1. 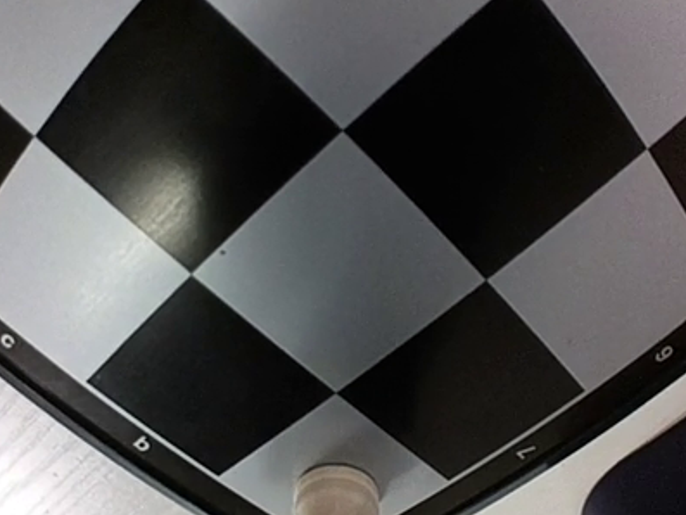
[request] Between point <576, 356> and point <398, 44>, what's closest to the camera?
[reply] point <398, 44>
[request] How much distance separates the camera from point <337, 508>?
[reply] 10.0 centimeters
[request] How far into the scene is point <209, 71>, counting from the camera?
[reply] 7.4 centimeters
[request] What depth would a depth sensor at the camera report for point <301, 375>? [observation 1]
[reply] 9.7 centimeters
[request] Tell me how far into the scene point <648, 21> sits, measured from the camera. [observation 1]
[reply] 7.0 centimeters
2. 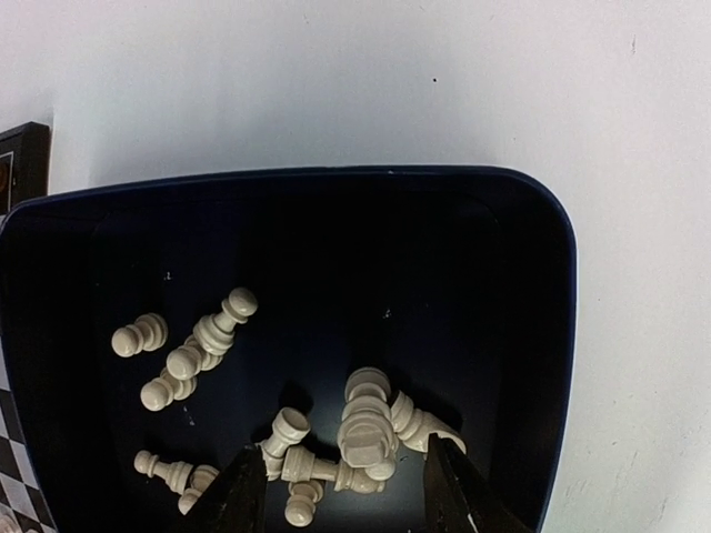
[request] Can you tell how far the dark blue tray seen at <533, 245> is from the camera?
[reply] 11.0 centimeters
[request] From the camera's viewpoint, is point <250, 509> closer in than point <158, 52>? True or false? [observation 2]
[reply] true
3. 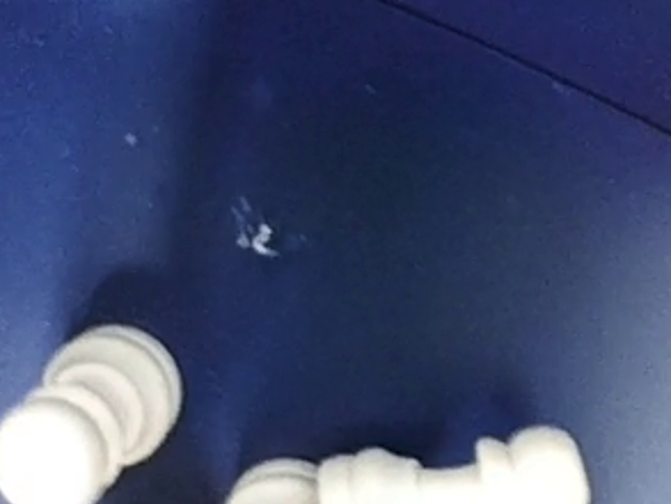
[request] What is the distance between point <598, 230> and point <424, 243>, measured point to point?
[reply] 2.0 centimeters
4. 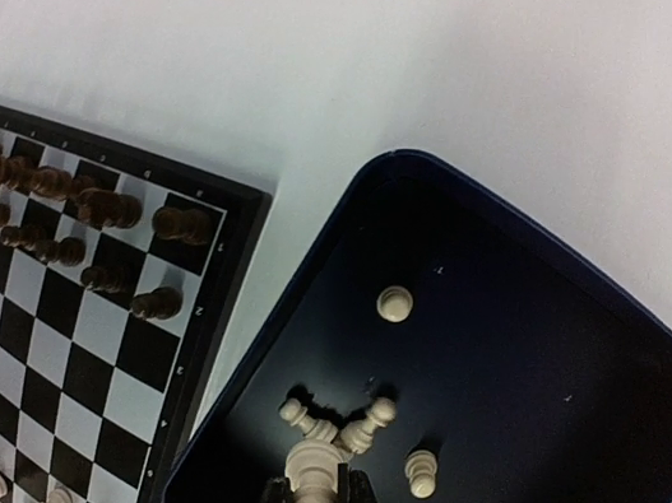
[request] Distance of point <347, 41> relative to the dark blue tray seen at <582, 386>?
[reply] 20.9 centimeters
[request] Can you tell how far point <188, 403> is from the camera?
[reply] 19.8 centimeters
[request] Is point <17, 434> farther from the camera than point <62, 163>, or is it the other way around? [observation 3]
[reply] point <62, 163>
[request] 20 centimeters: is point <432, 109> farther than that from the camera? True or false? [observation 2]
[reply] false
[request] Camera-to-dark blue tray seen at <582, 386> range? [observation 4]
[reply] 18.6 centimeters
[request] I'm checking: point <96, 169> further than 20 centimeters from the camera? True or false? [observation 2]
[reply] false
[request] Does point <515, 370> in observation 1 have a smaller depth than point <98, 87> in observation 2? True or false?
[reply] true
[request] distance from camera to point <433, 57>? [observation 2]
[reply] 14.0 centimeters
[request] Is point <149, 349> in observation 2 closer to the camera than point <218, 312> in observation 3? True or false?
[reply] false
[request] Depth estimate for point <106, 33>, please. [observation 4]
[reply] 22.8 centimeters
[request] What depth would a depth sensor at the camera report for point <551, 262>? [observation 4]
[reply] 18.9 centimeters
